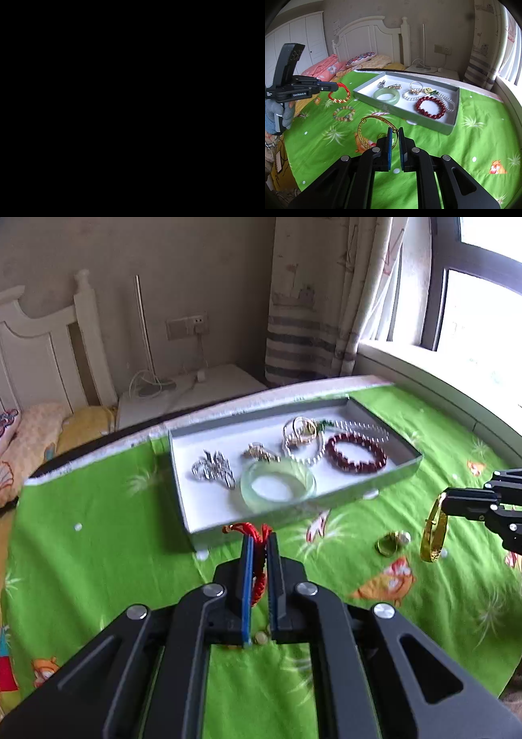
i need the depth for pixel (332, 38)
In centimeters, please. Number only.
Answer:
138.6
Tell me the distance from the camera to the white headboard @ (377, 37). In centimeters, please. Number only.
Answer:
100.6
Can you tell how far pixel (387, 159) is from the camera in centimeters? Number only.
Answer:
6.6
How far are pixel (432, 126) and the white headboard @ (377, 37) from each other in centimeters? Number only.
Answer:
123.1
